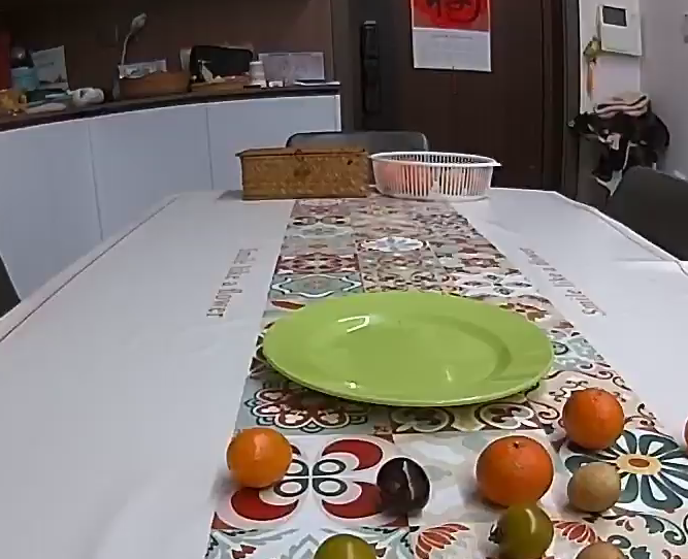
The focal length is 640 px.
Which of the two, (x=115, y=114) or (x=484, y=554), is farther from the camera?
(x=115, y=114)

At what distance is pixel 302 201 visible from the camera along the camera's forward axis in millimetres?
1249

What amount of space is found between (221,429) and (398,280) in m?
0.35

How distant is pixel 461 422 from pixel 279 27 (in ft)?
7.37

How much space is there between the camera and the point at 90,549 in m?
0.27

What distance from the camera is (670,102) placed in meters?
2.16

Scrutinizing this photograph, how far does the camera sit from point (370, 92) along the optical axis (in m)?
2.60

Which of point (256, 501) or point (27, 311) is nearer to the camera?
point (256, 501)

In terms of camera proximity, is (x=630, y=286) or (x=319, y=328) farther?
(x=630, y=286)

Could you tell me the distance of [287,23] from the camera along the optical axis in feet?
7.65

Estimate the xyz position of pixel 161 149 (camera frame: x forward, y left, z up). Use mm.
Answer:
(2168, 630, 483)

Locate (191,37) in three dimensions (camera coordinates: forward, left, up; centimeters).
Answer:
(232.3, 56.3, 97.4)

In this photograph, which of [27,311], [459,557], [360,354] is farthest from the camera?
[27,311]

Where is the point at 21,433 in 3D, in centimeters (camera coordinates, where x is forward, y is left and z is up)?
(38.6, 22.2, -9.8)

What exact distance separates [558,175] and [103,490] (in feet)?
8.47

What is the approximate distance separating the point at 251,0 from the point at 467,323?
2.15 metres

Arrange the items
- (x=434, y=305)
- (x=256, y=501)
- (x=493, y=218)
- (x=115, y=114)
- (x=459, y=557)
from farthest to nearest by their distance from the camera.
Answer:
(x=115, y=114) → (x=493, y=218) → (x=434, y=305) → (x=256, y=501) → (x=459, y=557)

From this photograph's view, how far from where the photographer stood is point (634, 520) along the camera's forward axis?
293 millimetres

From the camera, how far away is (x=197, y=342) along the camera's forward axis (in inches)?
21.08

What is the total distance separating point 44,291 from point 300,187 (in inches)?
25.40

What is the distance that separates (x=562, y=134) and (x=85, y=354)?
243.4 cm

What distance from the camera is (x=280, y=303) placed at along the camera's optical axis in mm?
633

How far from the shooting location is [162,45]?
2.33 meters
